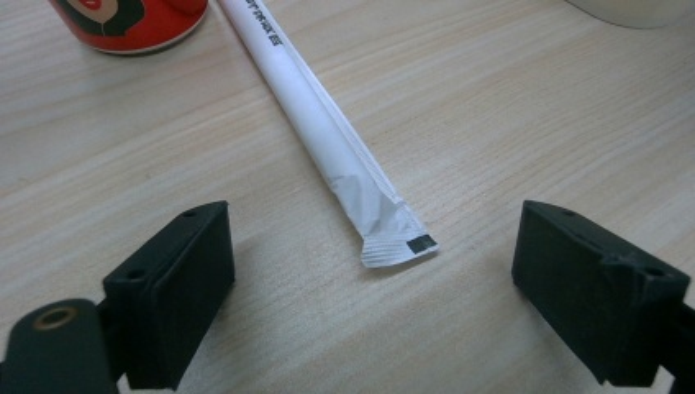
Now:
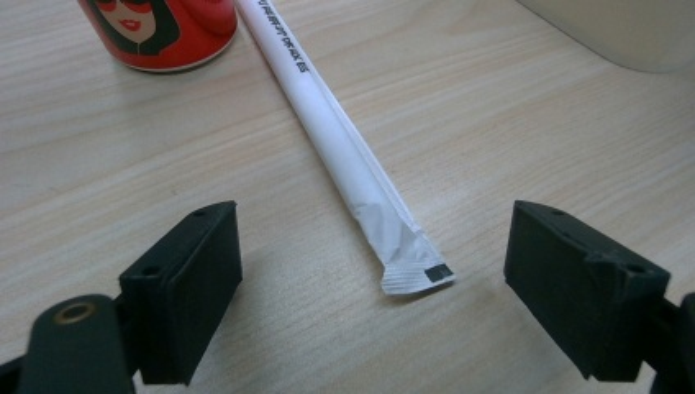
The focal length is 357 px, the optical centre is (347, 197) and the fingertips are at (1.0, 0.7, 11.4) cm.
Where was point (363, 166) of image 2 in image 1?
[340, 139]
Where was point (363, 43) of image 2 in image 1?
[340, 14]
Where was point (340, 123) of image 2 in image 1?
[316, 97]
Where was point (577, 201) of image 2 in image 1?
[565, 164]
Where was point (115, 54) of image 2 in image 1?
[80, 38]
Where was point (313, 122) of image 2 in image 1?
[288, 96]
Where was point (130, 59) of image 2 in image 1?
[96, 42]
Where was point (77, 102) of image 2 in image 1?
[45, 89]
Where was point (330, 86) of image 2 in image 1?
[306, 59]
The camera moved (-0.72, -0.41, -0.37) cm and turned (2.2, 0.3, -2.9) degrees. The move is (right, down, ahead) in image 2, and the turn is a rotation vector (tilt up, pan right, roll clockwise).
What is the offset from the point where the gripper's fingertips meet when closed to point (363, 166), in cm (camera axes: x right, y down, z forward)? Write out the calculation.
In image 1: (340, 139)
Lens distortion: small
Corrected for the turn = (340, 139) rotated by (-2.2, -0.3, 2.9) degrees = (341, 153)
Disparity in x = 341 - 363 = -22 px
Pixels from centre = 341 - 347 = -6 px
Depth = (focal length · move right - pixels from centre · move ahead) / disparity = (357 · (-0.72) - (-6) · (-0.37)) / (-22) = (-257.04 - 2.22) / (-22) = -259.26 / (-22) = 11.8 cm
Right of the camera = (x - centre x) · depth / focal length = (363 - 347) · 11.8 / 357 = 0.5 cm
Down from the camera = (y - centre y) · depth / focal length = (166 - 197) · 11.8 / 357 = -1.0 cm
Offset = (right, down, depth) - fingertips = (0.5, -1.0, 11.8) - (1.0, 0.7, 11.4) = (-0.5, -1.7, 0.4) cm
Would the fingertips close on that exact spot? maybe
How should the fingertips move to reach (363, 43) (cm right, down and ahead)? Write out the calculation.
In image 1: (340, 14)
Lens distortion: small
Corrected for the turn = (340, 14) rotated by (-2.2, -0.3, 2.9) degrees = (347, 31)
Disparity in x = 347 - 363 = -16 px
Pixels from centre = 347 - 347 = 0 px
Depth = (focal length · move right - pixels from centre · move ahead) / disparity = (357 · (-0.72) - 0 · (-0.37)) / (-16) = (-257.04 - 0) / (-16) = -257.04 / (-16) = 16.1 cm
Right of the camera = (x - centre x) · depth / focal length = (363 - 347) · 16.1 / 357 = 0.7 cm
Down from the camera = (y - centre y) · depth / focal length = (43 - 197) · 16.1 / 357 = -6.9 cm
Offset = (right, down, depth) - fingertips = (0.7, -6.9, 16.1) - (1.0, 0.7, 11.4) = (-0.3, -7.6, 4.7) cm
Would the fingertips close on that exact spot? no
